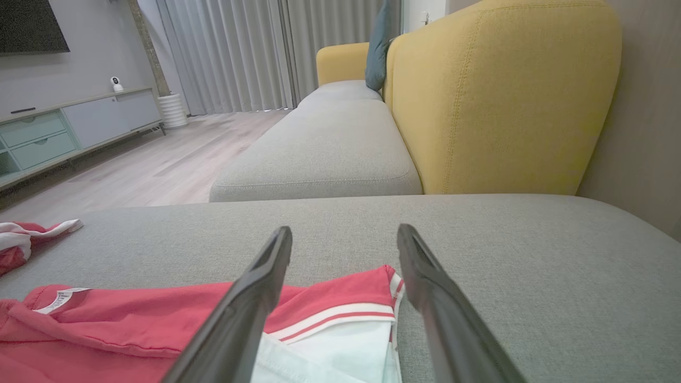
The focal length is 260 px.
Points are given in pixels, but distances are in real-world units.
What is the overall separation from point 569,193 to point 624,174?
0.10 meters

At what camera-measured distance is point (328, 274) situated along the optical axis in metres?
0.29

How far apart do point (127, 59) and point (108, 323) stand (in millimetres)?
3701

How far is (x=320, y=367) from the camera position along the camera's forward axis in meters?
0.19

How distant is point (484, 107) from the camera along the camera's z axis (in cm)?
47.0

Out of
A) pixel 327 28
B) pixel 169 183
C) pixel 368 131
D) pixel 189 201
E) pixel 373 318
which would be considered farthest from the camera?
pixel 327 28

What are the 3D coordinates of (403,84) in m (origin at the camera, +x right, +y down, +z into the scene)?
(0.244, -0.506, 1.022)

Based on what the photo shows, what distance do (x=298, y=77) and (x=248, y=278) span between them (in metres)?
3.89

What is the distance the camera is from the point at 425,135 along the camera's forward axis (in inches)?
25.21

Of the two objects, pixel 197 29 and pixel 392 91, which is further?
pixel 197 29

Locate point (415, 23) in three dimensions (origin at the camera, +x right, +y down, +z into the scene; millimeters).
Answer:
(628, -1607, 2173)

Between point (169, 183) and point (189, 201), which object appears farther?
point (169, 183)

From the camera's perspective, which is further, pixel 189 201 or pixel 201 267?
pixel 189 201

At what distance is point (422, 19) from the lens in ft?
6.49

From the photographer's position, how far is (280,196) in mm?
648

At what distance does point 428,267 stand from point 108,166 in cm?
274.9

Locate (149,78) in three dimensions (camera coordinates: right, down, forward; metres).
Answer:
(-2.235, -1.572, 2.985)

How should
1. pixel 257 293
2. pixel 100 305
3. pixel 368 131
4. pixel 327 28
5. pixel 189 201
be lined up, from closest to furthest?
1. pixel 257 293
2. pixel 100 305
3. pixel 368 131
4. pixel 189 201
5. pixel 327 28

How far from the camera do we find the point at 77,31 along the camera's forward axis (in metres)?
2.20

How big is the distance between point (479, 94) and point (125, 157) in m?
2.75

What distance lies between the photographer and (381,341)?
0.21 meters

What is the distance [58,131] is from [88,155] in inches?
25.17

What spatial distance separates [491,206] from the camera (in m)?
0.41
